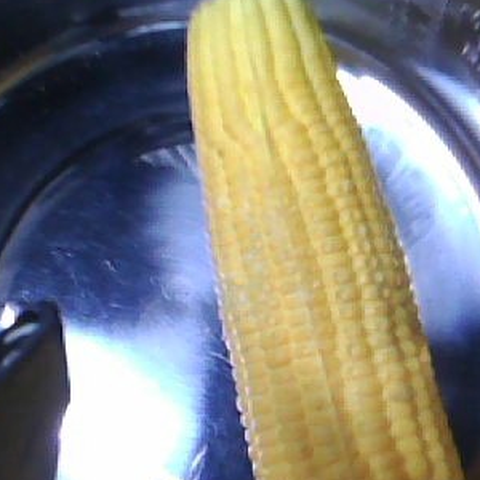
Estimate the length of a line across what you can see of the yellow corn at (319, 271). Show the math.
True size ≈ 4.6 cm
Edges: (219, 294), (403, 252)
Size in pixels = sqrt((403 - 219)^2 + (294 - 252)^2) = 189 px
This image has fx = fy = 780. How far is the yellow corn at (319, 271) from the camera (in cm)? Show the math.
Distance from the camera = focal length * true size / size in pixels = 780 * 4.6 / 189 = 19.0 cm
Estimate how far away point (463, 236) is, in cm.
22.3
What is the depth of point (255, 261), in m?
0.186
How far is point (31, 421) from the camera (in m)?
0.096
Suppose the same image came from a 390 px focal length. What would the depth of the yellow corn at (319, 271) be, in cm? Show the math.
Distance from the camera = focal length * true size / size in pixels = 390 * 4.6 / 189 = 9.5 cm
